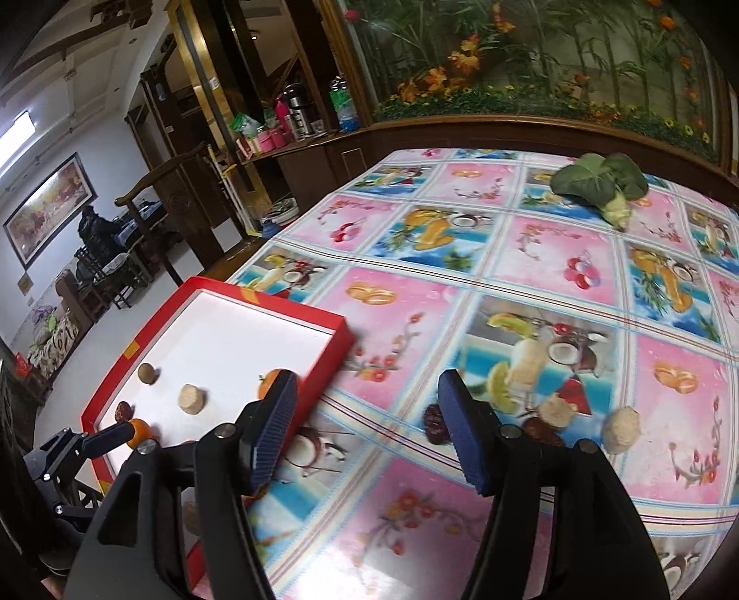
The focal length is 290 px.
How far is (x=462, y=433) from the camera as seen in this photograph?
0.087 metres

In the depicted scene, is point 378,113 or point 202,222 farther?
point 378,113

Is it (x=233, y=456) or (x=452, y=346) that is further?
(x=452, y=346)

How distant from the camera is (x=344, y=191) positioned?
1.524 ft

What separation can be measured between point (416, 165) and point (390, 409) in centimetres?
45.9

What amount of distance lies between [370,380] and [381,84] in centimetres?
145.8

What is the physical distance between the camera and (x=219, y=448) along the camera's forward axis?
63 mm

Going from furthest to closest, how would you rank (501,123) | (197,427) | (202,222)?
1. (202,222)
2. (501,123)
3. (197,427)

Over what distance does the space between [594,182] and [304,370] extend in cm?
38.7

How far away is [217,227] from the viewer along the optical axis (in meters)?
3.272

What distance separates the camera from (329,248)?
0.356 m

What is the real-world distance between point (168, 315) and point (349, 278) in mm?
246

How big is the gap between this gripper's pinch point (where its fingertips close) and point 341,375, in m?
0.088

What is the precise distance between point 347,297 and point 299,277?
0.081m

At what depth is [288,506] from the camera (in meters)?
0.144

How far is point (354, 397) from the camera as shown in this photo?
0.196 m

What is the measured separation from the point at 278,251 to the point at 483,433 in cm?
35.4

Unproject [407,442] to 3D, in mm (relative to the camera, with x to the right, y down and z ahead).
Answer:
(26, 86, 161)

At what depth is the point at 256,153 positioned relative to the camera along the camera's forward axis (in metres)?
1.644

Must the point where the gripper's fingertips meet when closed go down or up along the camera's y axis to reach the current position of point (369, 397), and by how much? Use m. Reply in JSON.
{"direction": "down", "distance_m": 0.029}

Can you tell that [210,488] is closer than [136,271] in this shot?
Yes

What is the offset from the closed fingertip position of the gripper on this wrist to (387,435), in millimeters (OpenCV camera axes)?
(13, 47, 39)

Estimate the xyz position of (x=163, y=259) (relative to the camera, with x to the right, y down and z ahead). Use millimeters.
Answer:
(-837, -186, 946)

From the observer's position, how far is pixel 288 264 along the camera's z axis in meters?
0.349

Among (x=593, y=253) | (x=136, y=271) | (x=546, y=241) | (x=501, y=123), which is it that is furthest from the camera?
(x=136, y=271)

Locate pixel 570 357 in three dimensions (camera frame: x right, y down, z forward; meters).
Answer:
(0.145, 0.038, 0.162)

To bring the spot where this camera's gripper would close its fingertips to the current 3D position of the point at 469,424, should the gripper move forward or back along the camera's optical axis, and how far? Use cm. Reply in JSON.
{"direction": "back", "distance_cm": 4.5}
